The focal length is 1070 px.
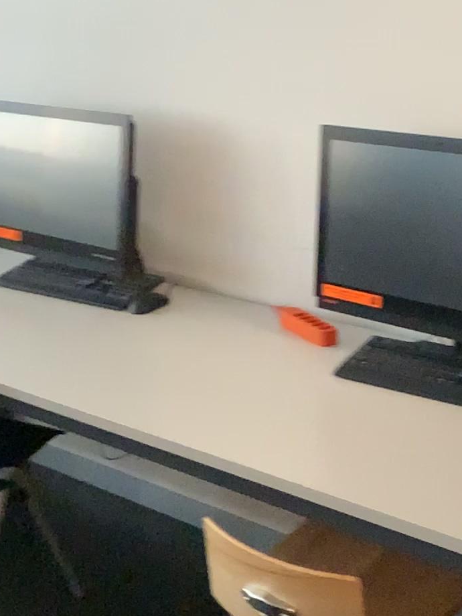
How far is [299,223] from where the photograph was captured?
2540 mm

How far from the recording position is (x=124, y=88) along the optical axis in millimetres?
2827

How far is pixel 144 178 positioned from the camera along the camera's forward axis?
9.38ft

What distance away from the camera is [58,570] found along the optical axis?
2.79 m

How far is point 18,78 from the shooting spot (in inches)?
123

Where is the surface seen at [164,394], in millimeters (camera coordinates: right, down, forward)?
(-131, 172, 2145)

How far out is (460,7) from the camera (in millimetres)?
2124

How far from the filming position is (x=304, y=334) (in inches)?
94.4

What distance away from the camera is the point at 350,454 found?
186cm

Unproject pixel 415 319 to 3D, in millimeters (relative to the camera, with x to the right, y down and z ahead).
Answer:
(397, 24, 2285)

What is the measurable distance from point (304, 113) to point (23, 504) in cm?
130

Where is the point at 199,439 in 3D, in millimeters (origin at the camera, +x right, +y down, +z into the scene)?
(-56, 236, 1925)

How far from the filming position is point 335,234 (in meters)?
2.23
